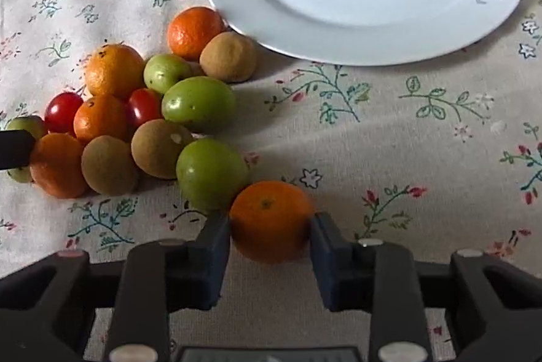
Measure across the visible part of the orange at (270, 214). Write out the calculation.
Physical size: about 2.7 cm
Edge pixels: (258, 262), (280, 181)
Apparent size = sqrt((280 - 258)^2 + (262 - 181)^2) = 84 px
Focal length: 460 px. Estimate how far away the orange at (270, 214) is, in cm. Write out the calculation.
Distance = focal length * physical size / apparent size = 460 * 2.7 / 84 = 14.8 cm
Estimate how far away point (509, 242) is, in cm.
15.4
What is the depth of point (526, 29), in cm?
21.1
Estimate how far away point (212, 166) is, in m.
0.178
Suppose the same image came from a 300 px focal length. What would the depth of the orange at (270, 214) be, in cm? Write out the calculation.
Distance = focal length * physical size / apparent size = 300 * 2.7 / 84 = 9.6 cm
